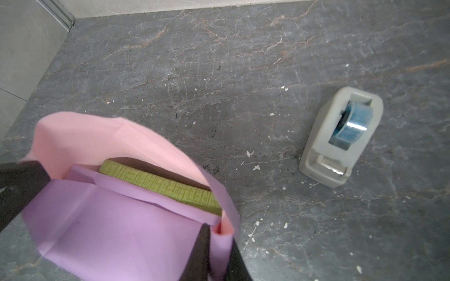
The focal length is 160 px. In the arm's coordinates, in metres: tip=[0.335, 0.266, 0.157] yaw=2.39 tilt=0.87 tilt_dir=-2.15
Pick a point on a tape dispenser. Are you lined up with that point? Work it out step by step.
Tape dispenser: pixel (319, 148)
Where the gripper would land if it went straight down: (234, 218)
Error right in the picture ≈ 0.117 m
Error up in the picture ≈ 0.080 m
Picture right, in the arm's axes = (cos(yaw), sin(yaw)) = (cos(2.39), sin(2.39)) = (-0.731, 0.683)
Picture up, in the arm's axes = (-sin(yaw), cos(yaw)) = (-0.683, -0.731)
Move = error right × picture right + error up × picture up = 0.117 × (-0.731, 0.683) + 0.080 × (-0.683, -0.731) = (-0.140, 0.021) m
Target = tip + move = (0.335, 0.266) + (-0.140, 0.021) = (0.195, 0.287) m
Distance to move = √((-0.140)² + 0.021²) = 0.142 m
Lined up (within 0.02 m)? 0.142 ≥ 0.02, so no
